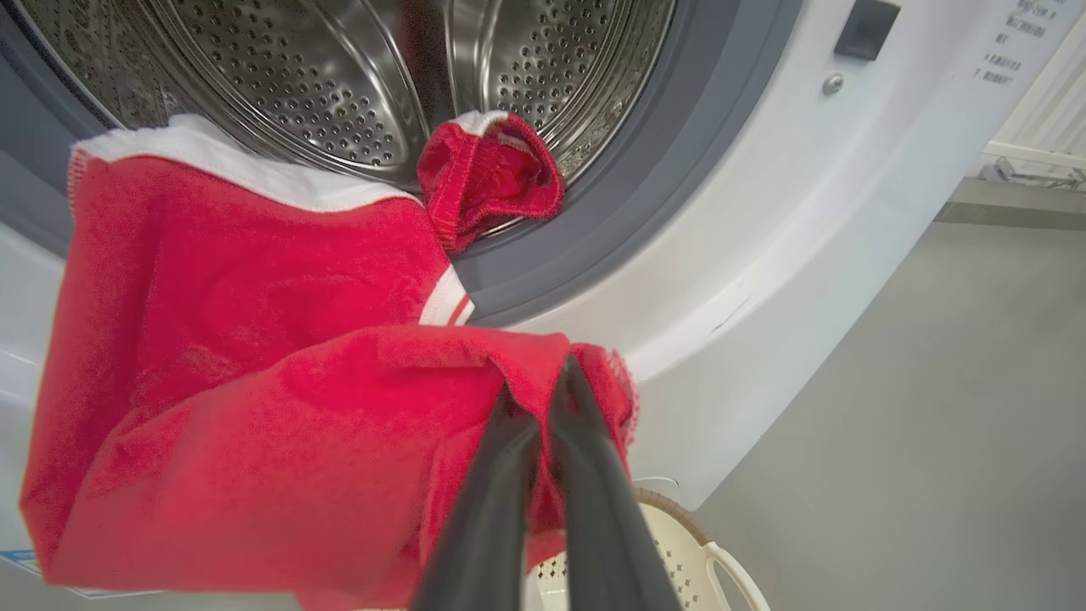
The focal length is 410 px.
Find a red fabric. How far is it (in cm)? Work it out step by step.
Pixel: (488, 175)
Endpoints: (426, 196), (547, 150)
Apparent size = sqrt((547 - 426)**2 + (196 - 150)**2) = 129 px
Real size ~ 7.4 cm
Distance from the camera = focal length * real size / apparent size = 410 * 7.4 / 129 = 23.5 cm
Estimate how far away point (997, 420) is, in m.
0.665
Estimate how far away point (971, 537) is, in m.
0.502
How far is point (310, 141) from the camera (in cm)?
46.9
